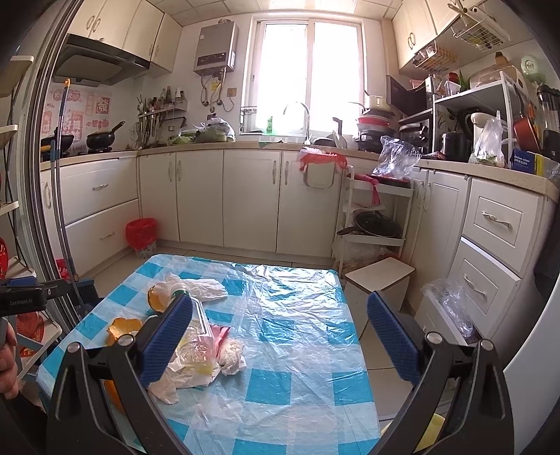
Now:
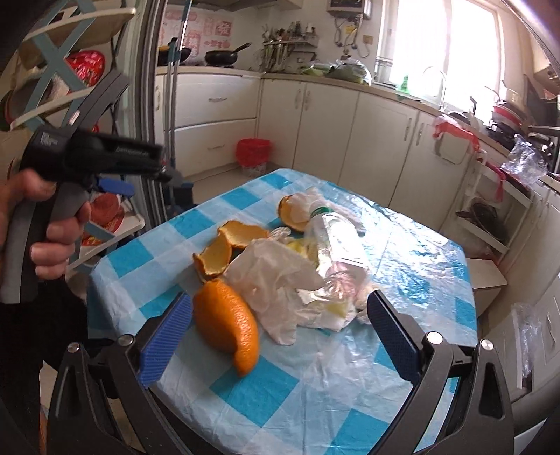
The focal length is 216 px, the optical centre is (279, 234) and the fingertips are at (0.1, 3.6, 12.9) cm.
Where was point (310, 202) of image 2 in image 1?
[170, 288]
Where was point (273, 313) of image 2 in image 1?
[157, 383]
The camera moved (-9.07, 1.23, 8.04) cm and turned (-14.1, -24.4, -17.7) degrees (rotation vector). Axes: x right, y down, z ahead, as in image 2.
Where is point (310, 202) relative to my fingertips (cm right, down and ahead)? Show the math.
Same point in image 1: (170, 288)
Lens distortion: too large to triangulate
Depth ≈ 33.5 cm
Right of the camera = (x − centre x) × depth ÷ focal length = (310 − 279) × 33.5 ÷ 216 = 4.8 cm
Down from the camera = (y − centre y) × depth ÷ focal length = (202 − 234) × 33.5 ÷ 216 = -5.0 cm
From the fingertips = (right, down, depth) − fingertips = (4.8, -5.0, 33.5) − (0.1, 3.6, 12.9) = (4.7, -8.6, 20.6) cm
Between the fingers? no
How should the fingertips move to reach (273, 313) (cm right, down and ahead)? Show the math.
Same point in image 1: (157, 383)
Lens distortion: too large to triangulate
Depth ≈ 20.8 cm
Right of the camera ≈ -0.6 cm
Down from the camera ≈ 7.9 cm
From the fingertips = (right, down, depth) − fingertips = (-0.6, 7.9, 20.8) − (0.1, 3.6, 12.9) = (-0.7, 4.3, 7.9) cm
Between the fingers? no
